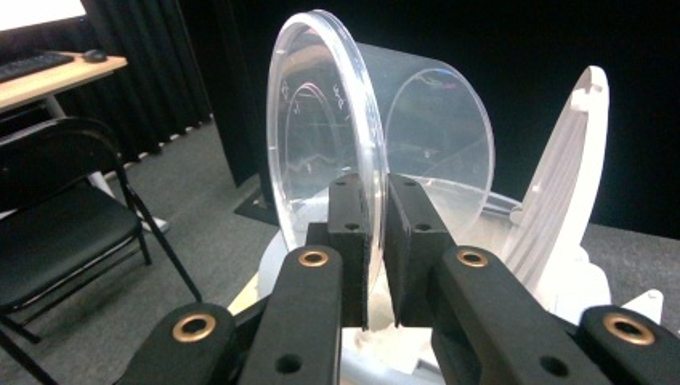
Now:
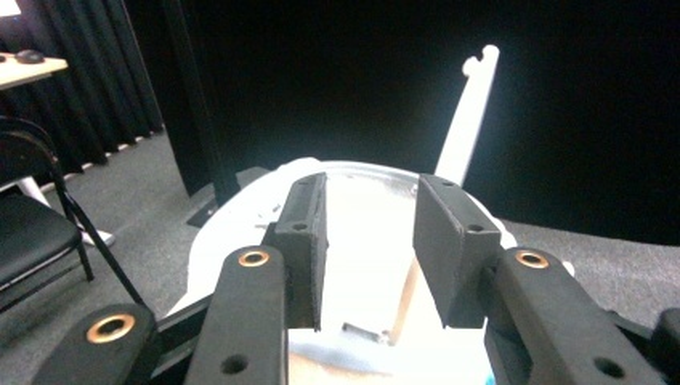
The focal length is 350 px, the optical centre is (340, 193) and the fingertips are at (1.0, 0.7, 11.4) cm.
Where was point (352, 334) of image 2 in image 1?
[423, 373]
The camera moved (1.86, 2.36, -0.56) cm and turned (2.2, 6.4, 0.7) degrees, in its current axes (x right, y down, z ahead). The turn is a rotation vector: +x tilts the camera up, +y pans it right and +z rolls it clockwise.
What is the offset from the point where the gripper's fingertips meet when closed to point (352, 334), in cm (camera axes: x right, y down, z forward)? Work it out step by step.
Match in image 1: (423, 373)
Lens distortion: small
With the camera's turn undone = (423, 373) rotated by (-2.2, -6.4, -0.7) degrees = (386, 386)
Disparity in y = 386 − 334 = 52 px
Pixels from centre = 386 − 193 = 193 px
Depth = (focal length × move down − pixels from centre × move ahead) ÷ disparity = (350 × 2.36 − 193 × (-0.56)) ÷ 52 = (826 − (-108.08)) ÷ 52 = 934.08 ÷ 52 = 18.0 cm
Right of the camera = (x − centre x) × depth ÷ focal length = (352 − 340) × 18.0 ÷ 350 = 0.6 cm
Down from the camera = (y − centre y) × depth ÷ focal length = (334 − 193) × 18.0 ÷ 350 = 7.3 cm
From the fingertips = (right, down, depth) − fingertips = (0.6, 7.3, 18.0) − (1.0, 0.7, 11.4) = (-0.4, 6.6, 6.6) cm
Would closing now pinch that exact spot? no
